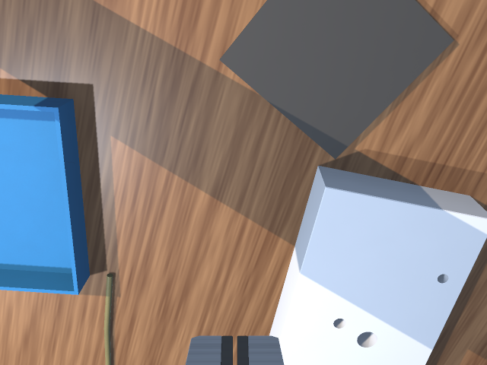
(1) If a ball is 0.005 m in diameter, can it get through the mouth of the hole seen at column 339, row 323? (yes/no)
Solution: Yes.
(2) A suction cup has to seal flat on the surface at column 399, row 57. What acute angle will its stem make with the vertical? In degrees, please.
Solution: 0
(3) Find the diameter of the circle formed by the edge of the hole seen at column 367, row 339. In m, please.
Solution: 0.014
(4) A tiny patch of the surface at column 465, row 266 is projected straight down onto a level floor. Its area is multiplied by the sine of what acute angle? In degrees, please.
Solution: 90
